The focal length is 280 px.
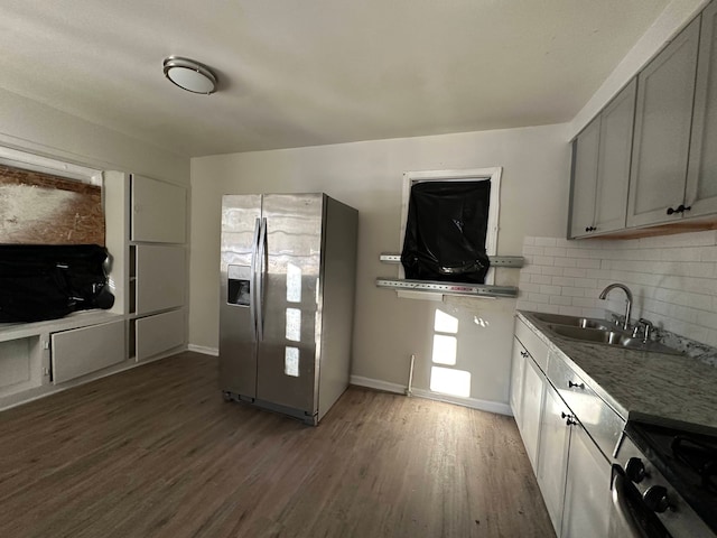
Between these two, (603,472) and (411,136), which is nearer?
(603,472)

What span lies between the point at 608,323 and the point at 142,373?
4.37 m

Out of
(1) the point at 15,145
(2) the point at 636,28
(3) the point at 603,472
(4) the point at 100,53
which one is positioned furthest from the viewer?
(1) the point at 15,145

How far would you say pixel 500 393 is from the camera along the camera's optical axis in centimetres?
261

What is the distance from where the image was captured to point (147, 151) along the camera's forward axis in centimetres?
324

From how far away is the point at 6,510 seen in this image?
146cm

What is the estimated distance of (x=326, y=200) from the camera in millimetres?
2229

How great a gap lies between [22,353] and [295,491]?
271cm

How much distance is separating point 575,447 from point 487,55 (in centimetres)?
206

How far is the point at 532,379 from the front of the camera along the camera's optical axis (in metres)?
1.90

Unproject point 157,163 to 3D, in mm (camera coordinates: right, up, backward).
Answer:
(-2369, 1247, -3348)

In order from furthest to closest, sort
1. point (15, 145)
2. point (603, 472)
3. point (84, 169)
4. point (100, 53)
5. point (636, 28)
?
point (84, 169)
point (15, 145)
point (100, 53)
point (636, 28)
point (603, 472)

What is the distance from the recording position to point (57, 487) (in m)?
1.62

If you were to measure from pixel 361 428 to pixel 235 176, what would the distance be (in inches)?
124

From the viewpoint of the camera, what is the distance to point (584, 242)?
2387 mm

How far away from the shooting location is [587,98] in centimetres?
201

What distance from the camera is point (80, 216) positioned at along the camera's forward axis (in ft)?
9.00

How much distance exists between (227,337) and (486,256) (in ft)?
8.01

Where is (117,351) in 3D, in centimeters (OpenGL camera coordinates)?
(-251, -86, -295)

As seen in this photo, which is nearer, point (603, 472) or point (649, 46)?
point (603, 472)

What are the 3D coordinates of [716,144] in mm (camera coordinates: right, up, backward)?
(1294, 452, -1027)

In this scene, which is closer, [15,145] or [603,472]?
[603,472]

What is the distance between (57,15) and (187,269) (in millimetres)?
2735
